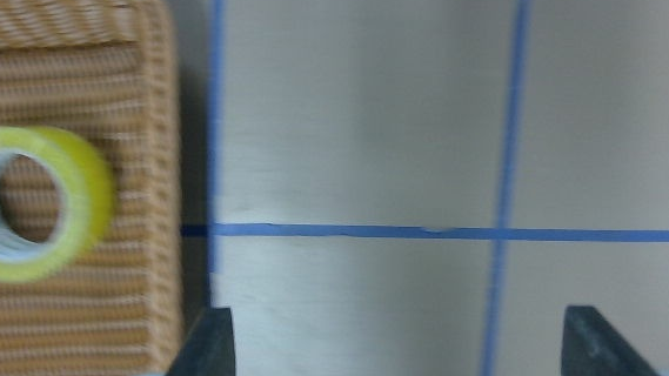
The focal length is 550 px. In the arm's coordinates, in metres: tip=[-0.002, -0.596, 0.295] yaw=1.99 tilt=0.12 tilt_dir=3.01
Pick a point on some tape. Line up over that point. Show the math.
Tape: pixel (4, 256)
Going straight down, the gripper lands at: (358, 197)
Gap right in the image ≈ -0.258 m
Gap up in the image ≈ -0.031 m
Image right, in the arm's axes = (cos(yaw), sin(yaw)) = (cos(1.99), sin(1.99)) = (-0.407, 0.913)
Image up, in the arm's axes = (-sin(yaw), cos(yaw)) = (-0.913, -0.407)
Move = gap right × image right + gap up × image up = -0.258 × (-0.407, 0.913) + (-0.031) × (-0.913, -0.407) = (0.133, -0.223) m
Goal = tip + move = (-0.002, -0.596) + (0.133, -0.223) = (0.131, -0.819) m
Length of the move = √(0.133² + (-0.223)²) = 0.260 m
Lined up before moving (within 0.02 m)? 0.260 ≥ 0.02, so no
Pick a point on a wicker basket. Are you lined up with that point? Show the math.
Wicker basket: pixel (74, 51)
Going straight down, the gripper lands at: (358, 197)
Gap right in the image ≈ -0.210 m
Gap up in the image ≈ 0.118 m
Image right, in the arm's axes = (cos(yaw), sin(yaw)) = (cos(1.99), sin(1.99)) = (-0.407, 0.913)
Image up, in the arm's axes = (-sin(yaw), cos(yaw)) = (-0.913, -0.407)
Move = gap right × image right + gap up × image up = -0.210 × (-0.407, 0.913) + 0.118 × (-0.913, -0.407) = (-0.022, -0.240) m
Goal = tip + move = (-0.002, -0.596) + (-0.022, -0.240) = (-0.024, -0.836) m
Length of the move = √((-0.022)² + (-0.240)²) = 0.241 m
Lined up (within 0.02 m)? 0.241 ≥ 0.02, so no
